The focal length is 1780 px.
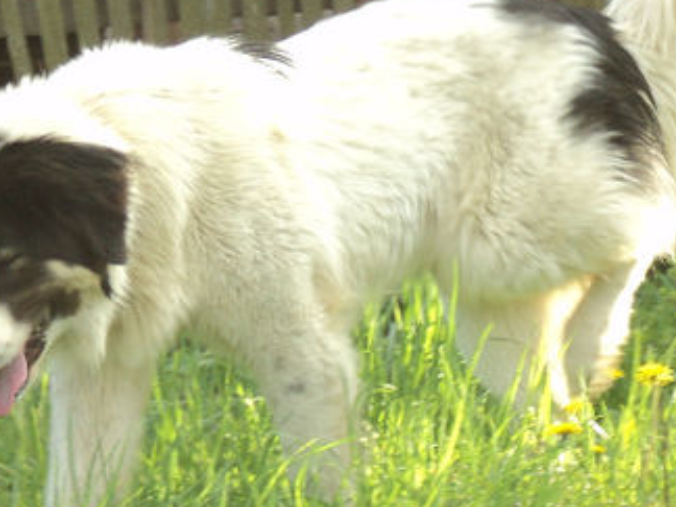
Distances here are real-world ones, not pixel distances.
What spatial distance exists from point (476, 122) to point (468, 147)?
0.22 ft

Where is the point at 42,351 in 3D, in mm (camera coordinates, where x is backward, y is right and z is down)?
(-3925, -654, 218)

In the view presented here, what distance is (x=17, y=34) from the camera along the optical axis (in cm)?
608

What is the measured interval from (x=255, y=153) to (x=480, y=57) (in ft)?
2.65

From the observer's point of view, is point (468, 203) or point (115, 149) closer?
point (115, 149)

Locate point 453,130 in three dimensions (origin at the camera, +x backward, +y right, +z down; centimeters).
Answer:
(-456, 29, -31)

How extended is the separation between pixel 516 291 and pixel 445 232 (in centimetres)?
24

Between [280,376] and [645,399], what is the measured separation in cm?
85

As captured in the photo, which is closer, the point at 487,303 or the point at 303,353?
the point at 303,353

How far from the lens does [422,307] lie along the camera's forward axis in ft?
15.0

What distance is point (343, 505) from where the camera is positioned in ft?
11.5

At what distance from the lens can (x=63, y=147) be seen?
3.81 m

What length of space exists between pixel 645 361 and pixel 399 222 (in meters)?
0.90

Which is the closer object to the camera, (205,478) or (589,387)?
(205,478)

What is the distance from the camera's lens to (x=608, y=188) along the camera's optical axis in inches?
180

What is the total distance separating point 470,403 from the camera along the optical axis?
13.4 ft

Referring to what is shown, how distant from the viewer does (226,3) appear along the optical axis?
20.4ft

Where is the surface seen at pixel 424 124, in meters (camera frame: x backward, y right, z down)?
(-4.52, 0.22, -0.33)

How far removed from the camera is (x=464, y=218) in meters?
4.57

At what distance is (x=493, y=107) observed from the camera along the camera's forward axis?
4587 mm

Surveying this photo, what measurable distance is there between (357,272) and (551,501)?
39.4 inches
